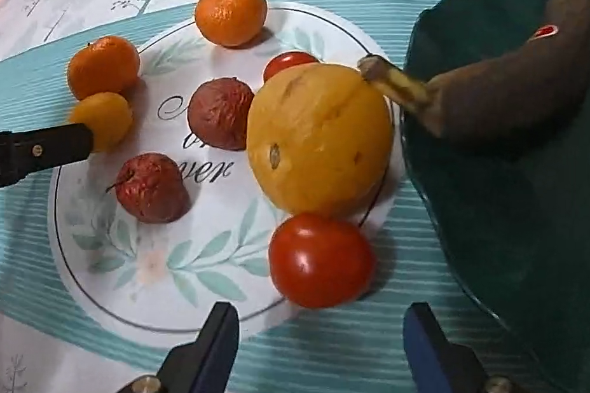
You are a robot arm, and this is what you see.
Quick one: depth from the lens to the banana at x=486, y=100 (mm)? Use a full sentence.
In this image, the depth of the banana at x=486, y=100 is roughly 120 millimetres.
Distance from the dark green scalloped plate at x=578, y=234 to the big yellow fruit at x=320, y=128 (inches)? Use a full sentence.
The actual distance between the big yellow fruit at x=320, y=128 and the dark green scalloped plate at x=578, y=234 is close to 4.2 inches.
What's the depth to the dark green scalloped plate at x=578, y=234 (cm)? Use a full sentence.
The distance from the camera to the dark green scalloped plate at x=578, y=234 is 12.6 centimetres.
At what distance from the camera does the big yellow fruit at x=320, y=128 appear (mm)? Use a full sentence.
The camera is separated from the big yellow fruit at x=320, y=128 by 116 millimetres.
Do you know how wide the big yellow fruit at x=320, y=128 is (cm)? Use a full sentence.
In reality, the big yellow fruit at x=320, y=128 is 5.0 centimetres wide.
